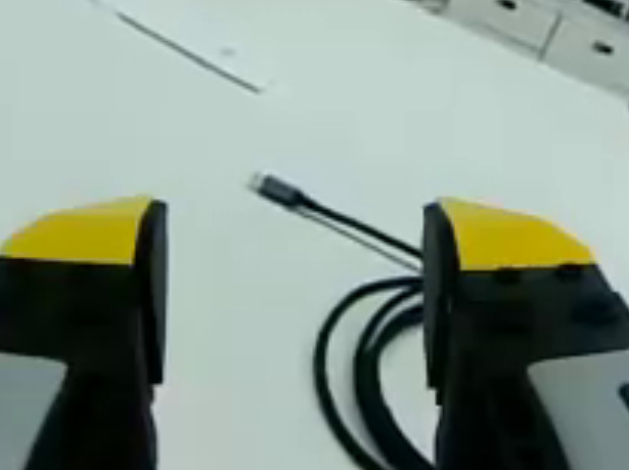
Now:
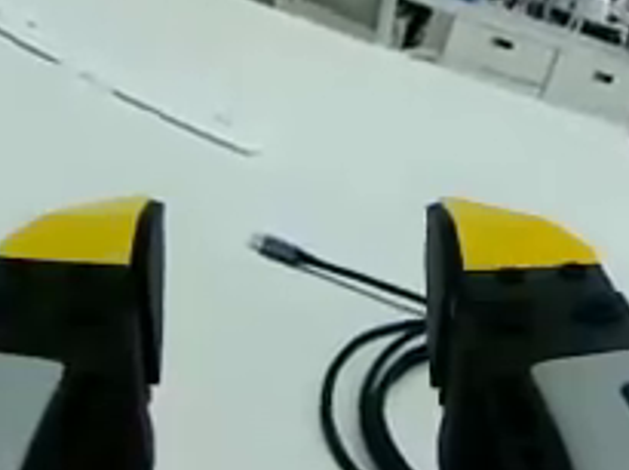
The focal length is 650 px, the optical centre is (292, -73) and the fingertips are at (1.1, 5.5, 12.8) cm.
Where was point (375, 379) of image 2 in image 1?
[370, 339]
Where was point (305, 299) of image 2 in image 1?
[301, 246]
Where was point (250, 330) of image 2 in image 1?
[247, 281]
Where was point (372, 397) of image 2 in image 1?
[367, 358]
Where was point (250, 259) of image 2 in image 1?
[248, 201]
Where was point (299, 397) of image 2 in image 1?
[293, 354]
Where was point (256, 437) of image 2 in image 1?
[253, 406]
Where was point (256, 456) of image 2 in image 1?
[253, 426]
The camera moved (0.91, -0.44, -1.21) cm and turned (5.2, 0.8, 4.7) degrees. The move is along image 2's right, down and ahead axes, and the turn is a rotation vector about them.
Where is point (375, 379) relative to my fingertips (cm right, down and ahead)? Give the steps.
In image 1: (370, 339)
Lens distortion: too large to triangulate
Depth ≈ 22.7 cm
Right of the camera ≈ 3.5 cm
Down from the camera ≈ 19.4 cm
From the fingertips = (right, down, depth) − fingertips = (3.5, 19.4, 22.7) − (1.1, 5.5, 12.8) = (2.4, 13.9, 9.9) cm
Between the fingers? no
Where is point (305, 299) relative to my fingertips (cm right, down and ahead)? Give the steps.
In image 1: (301, 246)
Lens distortion: too large to triangulate
Depth ≈ 28.6 cm
Right of the camera ≈ 0.6 cm
Down from the camera ≈ 18.6 cm
From the fingertips = (right, down, depth) − fingertips = (0.6, 18.6, 28.6) − (1.1, 5.5, 12.8) = (-0.5, 13.1, 15.8) cm
Between the fingers? no
